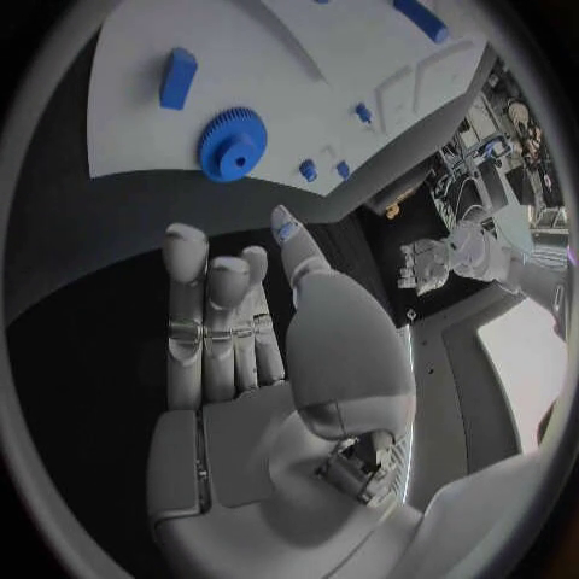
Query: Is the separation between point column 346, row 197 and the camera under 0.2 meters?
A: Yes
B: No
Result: B
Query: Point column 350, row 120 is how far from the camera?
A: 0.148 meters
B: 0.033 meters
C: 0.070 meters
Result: A
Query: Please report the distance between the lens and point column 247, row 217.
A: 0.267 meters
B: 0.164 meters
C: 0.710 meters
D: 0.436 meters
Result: A
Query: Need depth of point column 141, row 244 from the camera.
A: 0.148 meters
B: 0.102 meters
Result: A
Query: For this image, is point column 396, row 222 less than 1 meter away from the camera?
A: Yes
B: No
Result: B
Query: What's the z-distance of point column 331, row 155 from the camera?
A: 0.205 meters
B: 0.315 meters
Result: A
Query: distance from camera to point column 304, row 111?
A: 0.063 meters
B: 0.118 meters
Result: B
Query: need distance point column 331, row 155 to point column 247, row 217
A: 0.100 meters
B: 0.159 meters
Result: B
